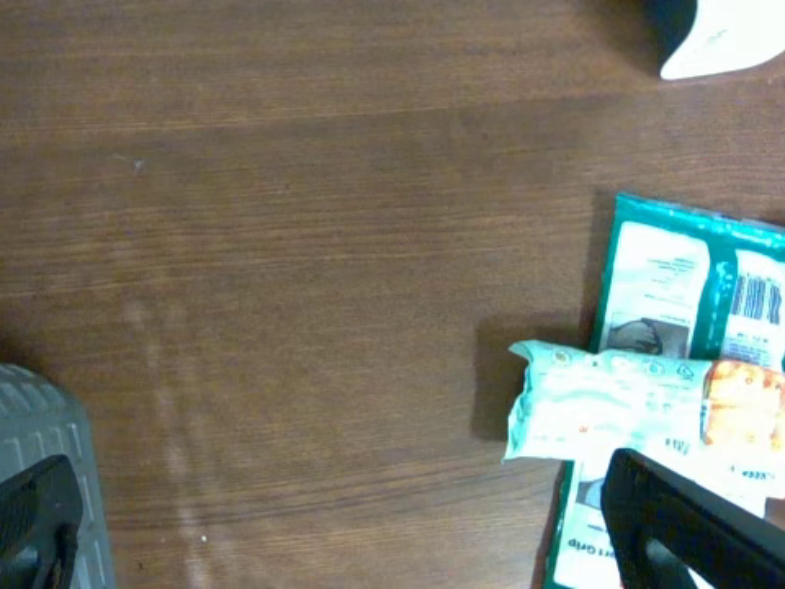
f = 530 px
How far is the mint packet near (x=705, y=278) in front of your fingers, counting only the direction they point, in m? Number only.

0.253

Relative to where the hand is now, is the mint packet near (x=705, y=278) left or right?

right

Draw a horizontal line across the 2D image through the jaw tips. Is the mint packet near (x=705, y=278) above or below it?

above

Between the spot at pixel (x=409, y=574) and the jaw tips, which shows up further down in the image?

the spot at pixel (x=409, y=574)

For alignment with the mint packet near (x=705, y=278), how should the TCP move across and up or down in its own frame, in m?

0.243 to the right, 0.074 down

